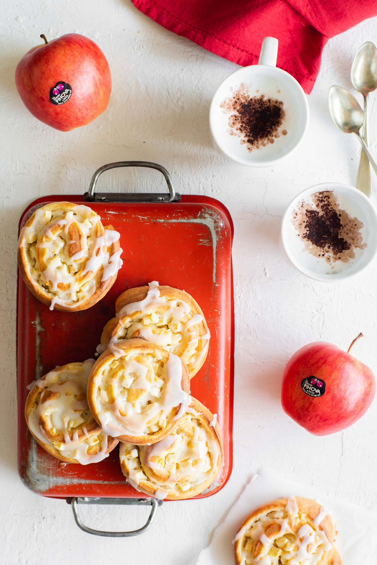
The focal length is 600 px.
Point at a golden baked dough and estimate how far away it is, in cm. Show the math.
Location: (68, 256)
Endpoints: (47, 204), (89, 307)
Apparent size = sqrt((89 - 47)^2 + (307 - 204)^2) = 111 px
Actual size: about 8.2 cm
Distance from the camera = focal length * actual size / apparent size = 600 * 8.2 / 111 = 44.3 cm
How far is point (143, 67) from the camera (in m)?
0.519
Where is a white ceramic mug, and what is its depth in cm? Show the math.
Location: (258, 87)
Endpoints: (247, 165), (276, 39)
Apparent size = sqrt((276 - 247)^2 + (165 - 39)^2) = 129 px
Actual size: about 10.4 cm
Distance from the camera = focal length * actual size / apparent size = 600 * 10.4 / 129 = 48.4 cm
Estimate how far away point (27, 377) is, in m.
0.475
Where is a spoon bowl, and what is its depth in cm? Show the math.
Location: (345, 110)
Endpoints: (333, 86), (356, 134)
Apparent size = sqrt((356 - 333)^2 + (134 - 86)^2) = 53 px
Actual size: about 4.6 cm
Distance from the camera = focal length * actual size / apparent size = 600 * 4.6 / 53 = 52.1 cm
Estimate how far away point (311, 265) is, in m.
0.484
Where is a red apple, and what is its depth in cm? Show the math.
Location: (64, 82)
Endpoints: (16, 75), (110, 87)
Apparent size = sqrt((110 - 16)^2 + (87 - 75)^2) = 95 px
Actual size: about 7.5 cm
Distance from the camera = focal length * actual size / apparent size = 600 * 7.5 / 95 = 47.4 cm
